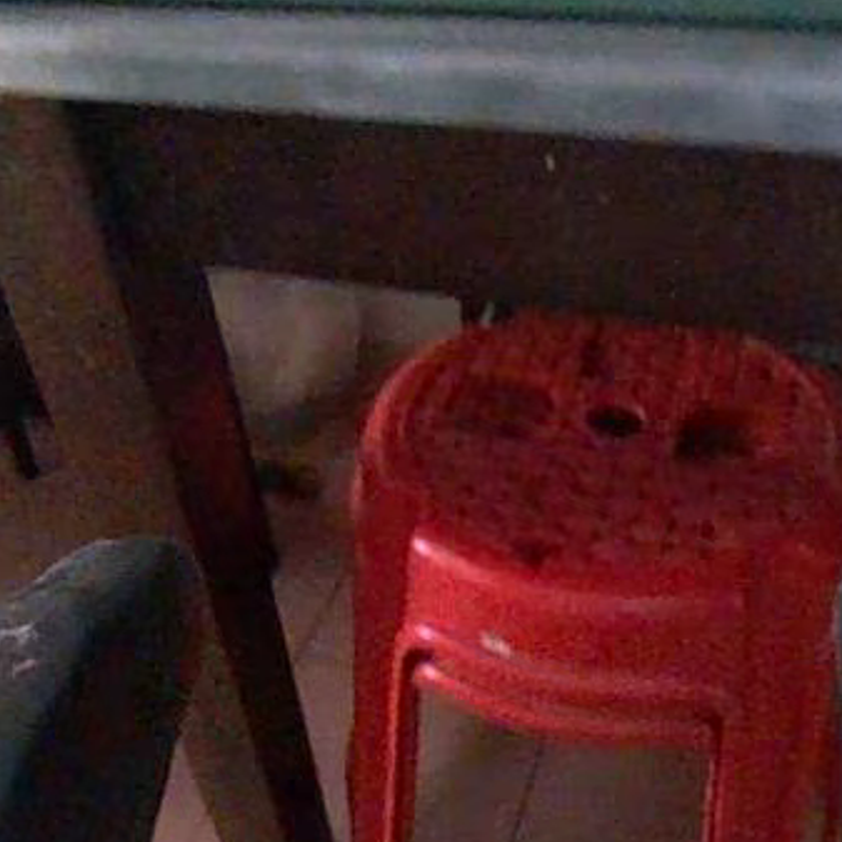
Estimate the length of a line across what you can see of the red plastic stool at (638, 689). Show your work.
Physical size ≈ 27.0 cm
Opposite edges: (355, 660), (830, 709)
Size in the image = √((830 - 355)² + (709 - 660)²) = 478 px
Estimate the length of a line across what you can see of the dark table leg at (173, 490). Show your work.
Physical size ≈ 8.1 cm
Opposite edges: (97, 518), (249, 463)
Size in the image = √((249 - 97)² + (518 - 463)²) = 162 px
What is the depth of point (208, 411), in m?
0.493
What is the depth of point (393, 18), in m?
0.304
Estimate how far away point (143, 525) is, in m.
0.512
